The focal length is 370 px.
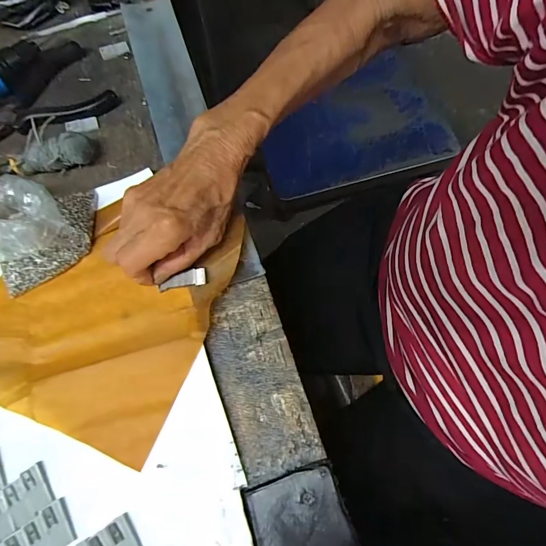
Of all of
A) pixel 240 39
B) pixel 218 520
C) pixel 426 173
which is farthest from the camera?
pixel 240 39

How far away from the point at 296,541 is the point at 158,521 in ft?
0.293

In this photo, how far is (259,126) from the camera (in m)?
0.269

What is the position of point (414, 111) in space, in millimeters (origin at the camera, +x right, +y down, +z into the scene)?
(396, -452, 1041)

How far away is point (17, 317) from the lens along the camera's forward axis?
0.961 ft

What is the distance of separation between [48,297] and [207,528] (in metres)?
0.209

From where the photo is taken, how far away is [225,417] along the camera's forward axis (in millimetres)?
259

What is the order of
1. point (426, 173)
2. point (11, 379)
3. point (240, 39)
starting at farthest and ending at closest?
point (240, 39), point (426, 173), point (11, 379)

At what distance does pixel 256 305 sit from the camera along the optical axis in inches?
11.53

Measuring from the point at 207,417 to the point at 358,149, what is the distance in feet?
2.925

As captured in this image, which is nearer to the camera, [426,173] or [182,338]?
[182,338]

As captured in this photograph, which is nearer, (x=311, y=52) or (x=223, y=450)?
(x=223, y=450)

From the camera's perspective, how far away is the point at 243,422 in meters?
0.263

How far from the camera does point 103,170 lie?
0.342 meters

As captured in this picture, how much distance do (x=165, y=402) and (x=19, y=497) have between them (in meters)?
0.112

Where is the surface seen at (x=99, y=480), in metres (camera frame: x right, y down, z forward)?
(-0.116, 0.139, 0.250)

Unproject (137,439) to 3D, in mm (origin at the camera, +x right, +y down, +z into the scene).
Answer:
(-92, 114, 254)

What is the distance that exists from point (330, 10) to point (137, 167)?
206mm

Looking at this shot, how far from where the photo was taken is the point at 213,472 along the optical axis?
25.0 cm

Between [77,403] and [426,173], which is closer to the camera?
[77,403]

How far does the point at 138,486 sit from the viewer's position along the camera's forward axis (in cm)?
24.6

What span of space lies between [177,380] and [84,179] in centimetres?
20.6

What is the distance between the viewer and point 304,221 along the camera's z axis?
107.8 centimetres
